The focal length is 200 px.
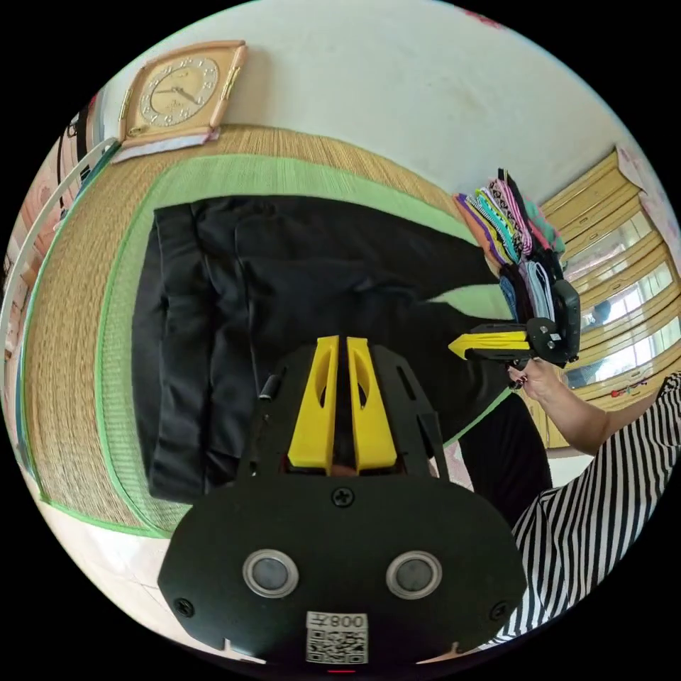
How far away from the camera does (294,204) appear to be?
0.315 m

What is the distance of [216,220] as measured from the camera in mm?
237

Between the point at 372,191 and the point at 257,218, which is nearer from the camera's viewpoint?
the point at 257,218

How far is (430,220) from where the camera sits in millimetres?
556

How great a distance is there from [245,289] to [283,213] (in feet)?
0.578

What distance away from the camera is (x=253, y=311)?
0.231 m

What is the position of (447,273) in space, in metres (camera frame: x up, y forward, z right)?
(0.193, 0.469, 0.275)

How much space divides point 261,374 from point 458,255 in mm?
653

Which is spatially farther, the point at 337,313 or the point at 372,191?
the point at 372,191

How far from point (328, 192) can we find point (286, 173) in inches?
4.33

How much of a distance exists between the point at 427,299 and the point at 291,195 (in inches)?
13.80

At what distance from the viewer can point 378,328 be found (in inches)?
12.16

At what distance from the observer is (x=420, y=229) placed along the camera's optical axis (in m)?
0.475

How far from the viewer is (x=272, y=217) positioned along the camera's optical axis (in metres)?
0.288

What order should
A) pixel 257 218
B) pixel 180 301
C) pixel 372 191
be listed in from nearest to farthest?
pixel 180 301 < pixel 257 218 < pixel 372 191

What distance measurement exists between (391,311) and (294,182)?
0.356 metres

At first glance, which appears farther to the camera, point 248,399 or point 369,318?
point 369,318

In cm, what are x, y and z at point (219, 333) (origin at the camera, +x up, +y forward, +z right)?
(1.5, 20.4, -14.3)

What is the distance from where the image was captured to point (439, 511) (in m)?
0.041

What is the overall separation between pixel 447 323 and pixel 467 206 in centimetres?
79.7

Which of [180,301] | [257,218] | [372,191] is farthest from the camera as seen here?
[372,191]

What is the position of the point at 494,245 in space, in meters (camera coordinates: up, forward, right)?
(0.440, 0.654, 0.658)

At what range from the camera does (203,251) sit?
21.9 centimetres
